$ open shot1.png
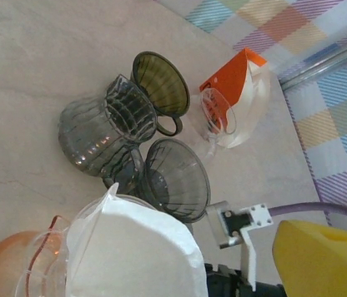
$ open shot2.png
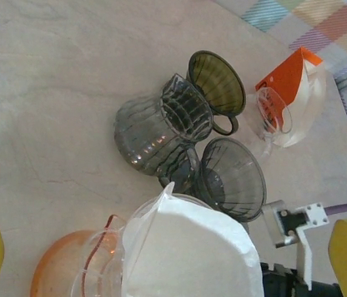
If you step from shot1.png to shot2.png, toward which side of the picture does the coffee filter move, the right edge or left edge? right edge
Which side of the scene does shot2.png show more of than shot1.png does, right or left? left
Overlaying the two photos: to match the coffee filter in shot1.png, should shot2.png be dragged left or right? left
